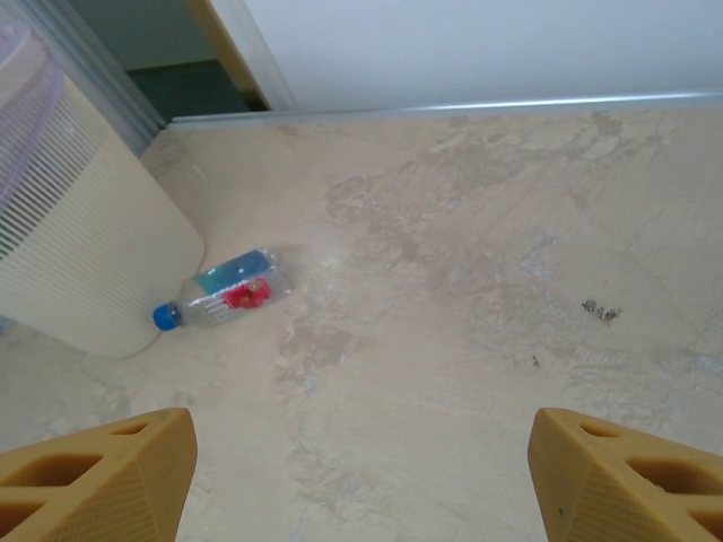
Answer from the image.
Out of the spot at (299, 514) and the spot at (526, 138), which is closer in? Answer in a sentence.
The spot at (299, 514) is nearer.
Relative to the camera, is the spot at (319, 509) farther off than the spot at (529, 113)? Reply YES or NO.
NO
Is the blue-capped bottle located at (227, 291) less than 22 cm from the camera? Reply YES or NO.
NO
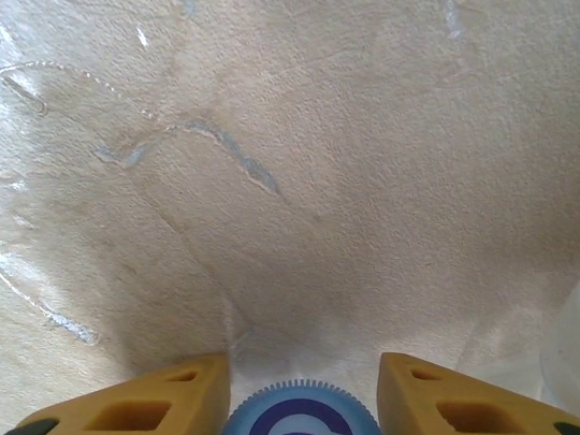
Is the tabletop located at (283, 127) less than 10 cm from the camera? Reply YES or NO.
YES
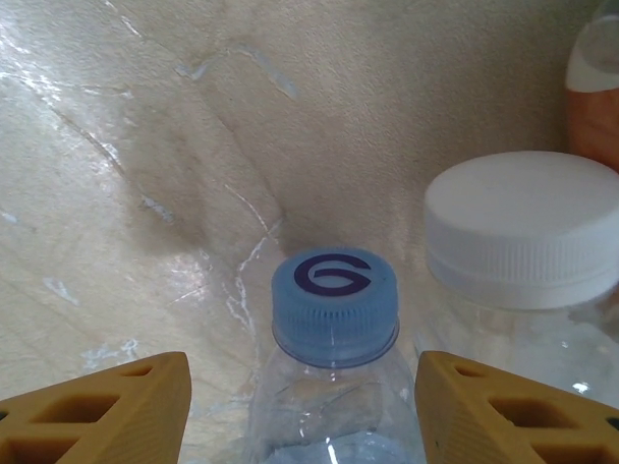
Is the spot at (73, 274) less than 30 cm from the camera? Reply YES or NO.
YES
